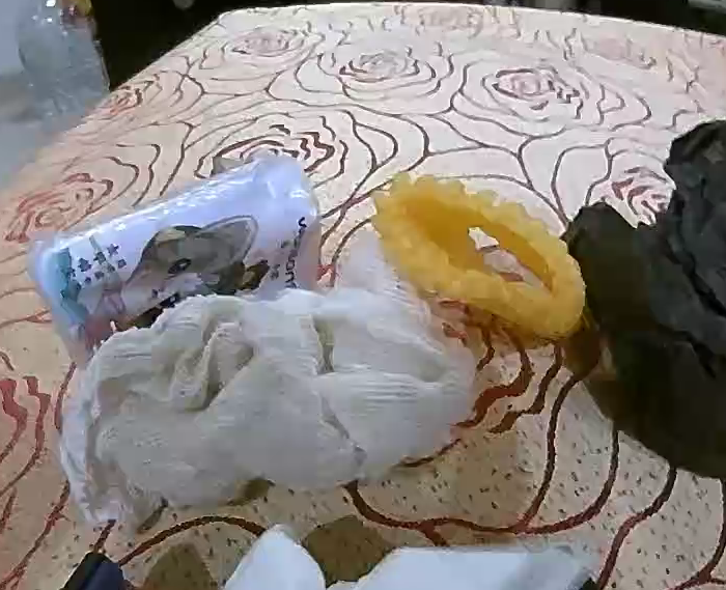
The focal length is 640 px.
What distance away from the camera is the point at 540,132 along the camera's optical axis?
29.5 centimetres

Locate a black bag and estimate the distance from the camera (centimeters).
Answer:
(719, 329), 10.9 centimeters

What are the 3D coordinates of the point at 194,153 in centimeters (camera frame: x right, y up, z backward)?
(-7.8, 6.8, -29.2)

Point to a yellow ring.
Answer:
(480,256)

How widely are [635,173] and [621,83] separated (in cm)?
13.8

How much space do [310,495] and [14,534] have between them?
0.239ft

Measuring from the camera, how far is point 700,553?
11.7cm

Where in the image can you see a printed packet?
(179,246)

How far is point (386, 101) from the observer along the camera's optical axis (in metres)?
0.331

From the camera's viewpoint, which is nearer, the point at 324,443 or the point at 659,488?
the point at 324,443

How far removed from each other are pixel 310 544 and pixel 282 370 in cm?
4.2

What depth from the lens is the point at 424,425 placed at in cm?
11.3

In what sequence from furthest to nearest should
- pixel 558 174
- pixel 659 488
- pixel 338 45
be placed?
pixel 338 45, pixel 558 174, pixel 659 488

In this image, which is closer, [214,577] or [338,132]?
[214,577]

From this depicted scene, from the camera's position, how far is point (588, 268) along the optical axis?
14.1 cm

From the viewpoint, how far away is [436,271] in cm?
11.9

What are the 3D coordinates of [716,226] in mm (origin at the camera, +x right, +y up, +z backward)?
(69, 16, -112)

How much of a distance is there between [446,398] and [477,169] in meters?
0.169

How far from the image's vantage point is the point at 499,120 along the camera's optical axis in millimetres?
306

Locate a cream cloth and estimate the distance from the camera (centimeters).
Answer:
[252,391], 11.1 centimeters

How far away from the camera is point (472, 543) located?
0.124 m
